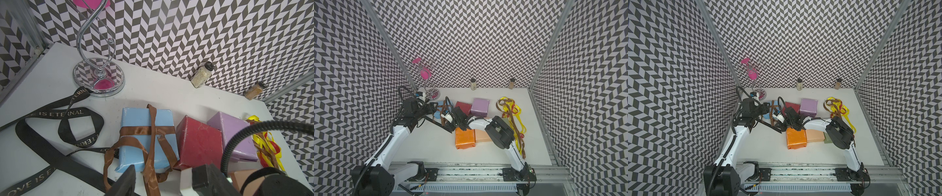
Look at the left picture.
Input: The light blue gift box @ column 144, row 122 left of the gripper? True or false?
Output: true
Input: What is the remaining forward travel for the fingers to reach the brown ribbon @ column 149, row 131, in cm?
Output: ~15.2 cm
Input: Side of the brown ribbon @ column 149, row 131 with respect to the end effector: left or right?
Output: left
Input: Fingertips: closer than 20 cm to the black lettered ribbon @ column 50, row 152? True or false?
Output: false
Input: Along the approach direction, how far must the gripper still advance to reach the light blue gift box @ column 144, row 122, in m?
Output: ~0.168 m
